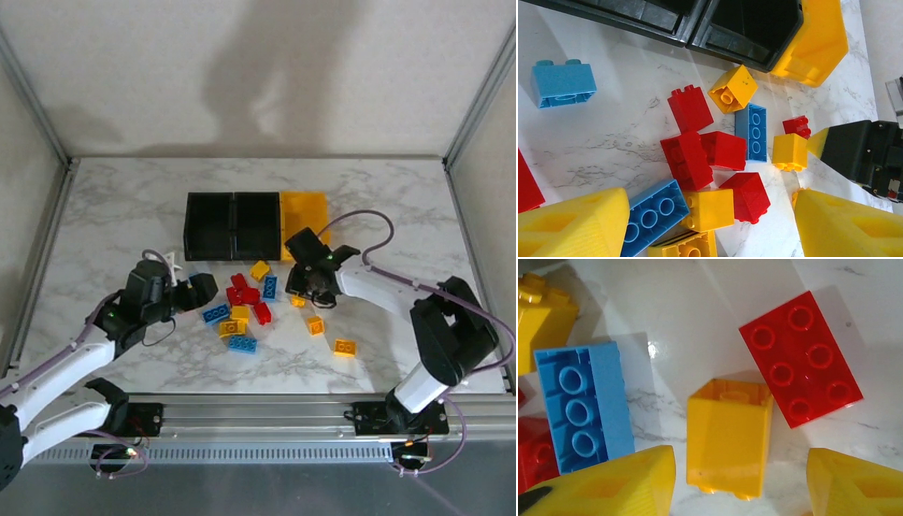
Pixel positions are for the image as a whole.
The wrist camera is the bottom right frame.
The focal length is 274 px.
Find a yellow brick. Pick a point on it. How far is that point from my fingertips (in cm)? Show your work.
Where the fingertips would meet: at (741, 461), depth: about 9.3 cm
Yellow brick: at (730, 437), depth: about 10.6 cm
Ahead = object depth - fingertip depth = 10.6 - 9.3 = 1.3 cm
Right of the fingertips: about -0.4 cm
Down from the fingertips: about -0.5 cm
Total distance = sqrt(ahead^2 + right^2 + down^2) = sqrt(1.3^2 + (-0.4)^2 + (-0.5)^2) = 1.4 cm
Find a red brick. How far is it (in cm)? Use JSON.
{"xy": [800, 369], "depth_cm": 10.7}
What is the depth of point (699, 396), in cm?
11.0
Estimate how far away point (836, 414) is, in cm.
12.8
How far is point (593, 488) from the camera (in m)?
0.070
